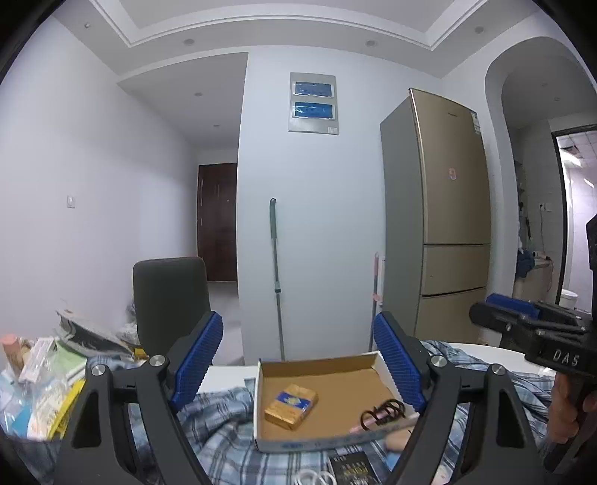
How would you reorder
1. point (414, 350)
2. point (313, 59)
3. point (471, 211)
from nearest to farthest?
1. point (414, 350)
2. point (471, 211)
3. point (313, 59)

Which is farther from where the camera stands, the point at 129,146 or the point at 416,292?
the point at 129,146

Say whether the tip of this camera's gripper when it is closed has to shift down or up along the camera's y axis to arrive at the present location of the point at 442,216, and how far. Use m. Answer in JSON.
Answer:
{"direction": "up", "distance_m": 0.205}

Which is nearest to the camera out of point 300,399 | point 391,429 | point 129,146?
point 391,429

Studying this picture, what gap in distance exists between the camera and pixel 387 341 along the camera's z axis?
0.334 feet

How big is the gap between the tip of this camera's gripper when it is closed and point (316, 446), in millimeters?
245

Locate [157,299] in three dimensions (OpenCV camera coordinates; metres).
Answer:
(-0.615, 0.207, 0.851)

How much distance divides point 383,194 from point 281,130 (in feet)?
2.582

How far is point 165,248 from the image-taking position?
2.691 meters

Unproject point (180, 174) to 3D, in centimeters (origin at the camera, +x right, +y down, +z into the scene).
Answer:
(-181.2, -118.8, 304.3)

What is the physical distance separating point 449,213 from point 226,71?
6.749ft

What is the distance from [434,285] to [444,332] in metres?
0.310

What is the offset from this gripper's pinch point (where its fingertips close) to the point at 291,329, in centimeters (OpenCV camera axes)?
(-4.2, 47.9, 133.7)

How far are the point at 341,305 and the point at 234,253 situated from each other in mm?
2789

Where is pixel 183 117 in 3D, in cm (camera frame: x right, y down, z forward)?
(-147.8, -173.1, 231.0)

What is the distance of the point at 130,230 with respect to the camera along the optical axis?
73.52 inches

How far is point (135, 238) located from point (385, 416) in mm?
2541

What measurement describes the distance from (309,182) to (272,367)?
3.896ft

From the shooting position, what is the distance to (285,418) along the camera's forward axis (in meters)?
0.274

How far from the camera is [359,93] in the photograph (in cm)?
132.6

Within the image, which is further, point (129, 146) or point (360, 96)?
point (129, 146)

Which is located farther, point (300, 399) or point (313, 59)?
point (313, 59)

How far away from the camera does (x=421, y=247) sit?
3.301 ft

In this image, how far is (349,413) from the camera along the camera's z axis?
301 millimetres

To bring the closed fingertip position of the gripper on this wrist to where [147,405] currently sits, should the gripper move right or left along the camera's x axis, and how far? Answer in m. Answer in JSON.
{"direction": "left", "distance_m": 0.052}

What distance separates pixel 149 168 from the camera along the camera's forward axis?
2.122 m

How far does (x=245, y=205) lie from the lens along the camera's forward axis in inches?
53.76
